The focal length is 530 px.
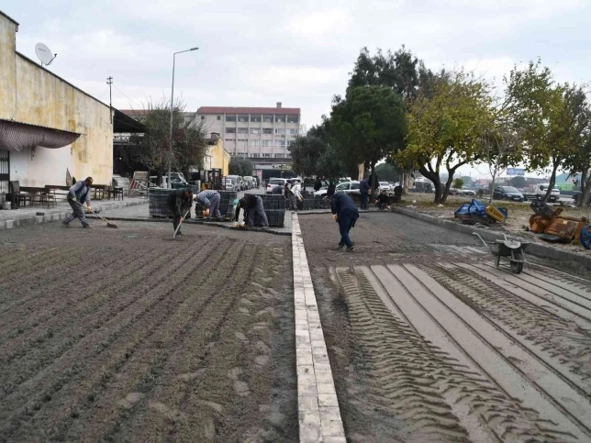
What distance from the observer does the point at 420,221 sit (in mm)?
20316

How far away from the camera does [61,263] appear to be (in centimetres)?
798

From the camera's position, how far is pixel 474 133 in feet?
84.7

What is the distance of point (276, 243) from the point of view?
473 inches

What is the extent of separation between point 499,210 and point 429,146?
9955 millimetres

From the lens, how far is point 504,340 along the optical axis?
16.7 feet

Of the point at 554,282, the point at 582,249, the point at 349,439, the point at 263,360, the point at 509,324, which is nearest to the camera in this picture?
the point at 349,439

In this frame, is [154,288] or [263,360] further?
[154,288]

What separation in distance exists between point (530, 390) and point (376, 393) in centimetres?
116

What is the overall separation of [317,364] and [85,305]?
280 centimetres

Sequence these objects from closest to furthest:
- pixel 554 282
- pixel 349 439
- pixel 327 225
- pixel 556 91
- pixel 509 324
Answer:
pixel 349 439, pixel 509 324, pixel 554 282, pixel 327 225, pixel 556 91

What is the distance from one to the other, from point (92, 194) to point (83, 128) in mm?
3240

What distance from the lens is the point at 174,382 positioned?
376cm

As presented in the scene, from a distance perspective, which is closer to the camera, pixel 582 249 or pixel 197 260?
pixel 197 260

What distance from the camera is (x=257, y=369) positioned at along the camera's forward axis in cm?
421

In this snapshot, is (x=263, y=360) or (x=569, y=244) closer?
(x=263, y=360)

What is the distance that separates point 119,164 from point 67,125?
769 inches

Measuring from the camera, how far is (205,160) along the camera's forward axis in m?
47.9

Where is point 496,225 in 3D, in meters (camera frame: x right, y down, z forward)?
(6.22, 0.11, 16.44)

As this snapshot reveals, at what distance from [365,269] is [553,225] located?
21.6ft

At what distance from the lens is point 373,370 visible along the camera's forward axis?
169 inches

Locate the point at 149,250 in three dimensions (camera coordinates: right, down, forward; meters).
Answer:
(-2.75, 0.55, 9.81)

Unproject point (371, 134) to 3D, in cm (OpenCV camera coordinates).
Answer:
(410, -472, 2857)
